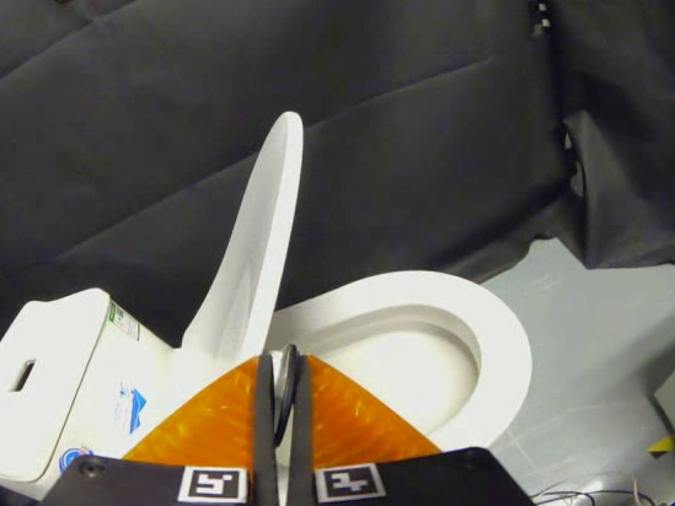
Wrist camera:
A straight line from the tank at (x=37, y=391) to the spot at (x=336, y=451) would be 42.8 cm long.
From the look of it, the spot at (x=336, y=451) is 9.1 cm from the camera.
In this image, the depth of the tank at (x=37, y=391) is roughly 33.6 cm.
Between the spot at (x=374, y=77) and the black cloth wall at (x=223, y=60), the object deeper in the scene is the spot at (x=374, y=77).
Between the spot at (x=455, y=43) and the spot at (x=87, y=398), the one closer to the camera is the spot at (x=87, y=398).
Measured from the camera, the spot at (x=164, y=346) is 55.6 cm away.
The spot at (x=224, y=156) lies at roughly 67.0 cm from the camera.
From the spot at (x=155, y=127) to the black cloth wall at (x=223, y=60) it is 17.6 cm.
